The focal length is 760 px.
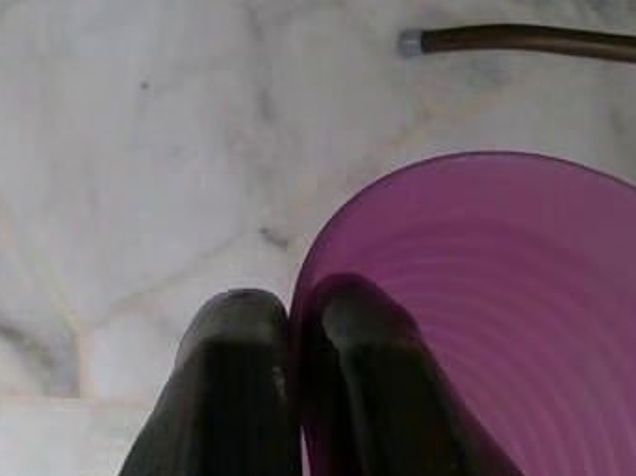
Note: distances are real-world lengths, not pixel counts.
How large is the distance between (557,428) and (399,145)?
600 millimetres

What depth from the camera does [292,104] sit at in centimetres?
72.7

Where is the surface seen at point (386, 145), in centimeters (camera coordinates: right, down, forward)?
(6.4, -8.7, 72.5)

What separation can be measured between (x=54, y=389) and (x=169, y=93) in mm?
301

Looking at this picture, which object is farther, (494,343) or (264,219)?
(264,219)

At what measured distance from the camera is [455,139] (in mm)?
733

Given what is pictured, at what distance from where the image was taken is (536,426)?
0.142m

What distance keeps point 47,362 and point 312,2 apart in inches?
17.03

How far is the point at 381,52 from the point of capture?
748 millimetres

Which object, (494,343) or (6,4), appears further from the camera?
(6,4)

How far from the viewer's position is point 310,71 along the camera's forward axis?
736 millimetres

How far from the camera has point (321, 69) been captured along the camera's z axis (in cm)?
73.8

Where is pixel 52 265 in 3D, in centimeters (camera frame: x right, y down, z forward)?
(-24.6, 2.6, 67.6)

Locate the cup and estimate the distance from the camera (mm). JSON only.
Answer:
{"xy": [599, 432], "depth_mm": 132}

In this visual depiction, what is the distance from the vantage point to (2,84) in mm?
713

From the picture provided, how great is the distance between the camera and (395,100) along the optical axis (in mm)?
736

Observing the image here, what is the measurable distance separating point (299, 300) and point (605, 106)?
0.728m
